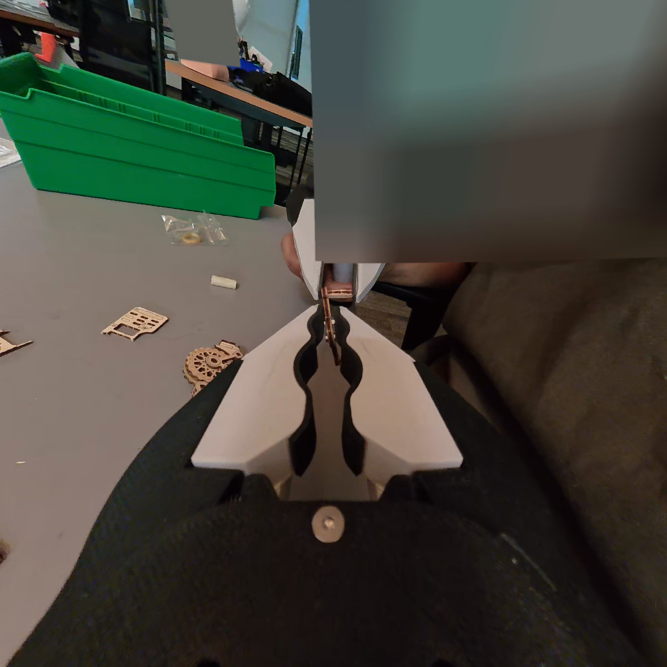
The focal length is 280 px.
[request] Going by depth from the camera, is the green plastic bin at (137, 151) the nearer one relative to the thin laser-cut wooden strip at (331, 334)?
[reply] No.
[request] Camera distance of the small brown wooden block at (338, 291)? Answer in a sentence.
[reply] The scene depth at the small brown wooden block at (338, 291) is 14.8 cm.
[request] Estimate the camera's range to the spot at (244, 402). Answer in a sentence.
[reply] The spot at (244, 402) sits 7.9 cm from the camera.
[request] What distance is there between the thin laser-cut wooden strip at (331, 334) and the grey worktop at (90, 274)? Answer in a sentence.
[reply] A string stretched from the thin laser-cut wooden strip at (331, 334) to the grey worktop at (90, 274) would measure 25.7 cm.
